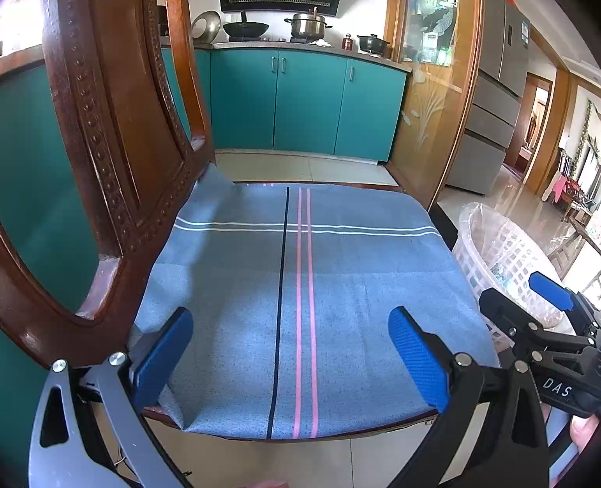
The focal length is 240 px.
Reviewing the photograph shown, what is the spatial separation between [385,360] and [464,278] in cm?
18.9

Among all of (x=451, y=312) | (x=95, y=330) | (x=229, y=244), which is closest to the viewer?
(x=95, y=330)

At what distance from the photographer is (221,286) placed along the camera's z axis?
0.261 meters

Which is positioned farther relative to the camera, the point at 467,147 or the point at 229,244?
the point at 467,147

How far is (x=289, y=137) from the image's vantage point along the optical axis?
1491 millimetres

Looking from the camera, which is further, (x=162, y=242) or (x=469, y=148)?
(x=469, y=148)

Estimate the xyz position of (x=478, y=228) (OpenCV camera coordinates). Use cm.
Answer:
(35.4, -2.9, 37.9)

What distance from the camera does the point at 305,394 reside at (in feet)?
0.583

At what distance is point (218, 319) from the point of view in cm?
22.9

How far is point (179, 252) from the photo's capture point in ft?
0.947

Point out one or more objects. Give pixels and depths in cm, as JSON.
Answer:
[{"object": "basket", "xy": [494, 257], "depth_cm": 40.1}]

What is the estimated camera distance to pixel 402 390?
0.179 metres

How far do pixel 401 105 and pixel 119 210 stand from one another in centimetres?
177.5

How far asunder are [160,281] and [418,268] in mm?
336

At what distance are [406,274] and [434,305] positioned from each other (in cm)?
5.8

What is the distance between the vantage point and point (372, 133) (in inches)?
58.72

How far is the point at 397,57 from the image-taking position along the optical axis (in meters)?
1.304

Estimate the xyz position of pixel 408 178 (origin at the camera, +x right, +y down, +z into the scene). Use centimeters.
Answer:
(70.3, -42.4, 140.0)
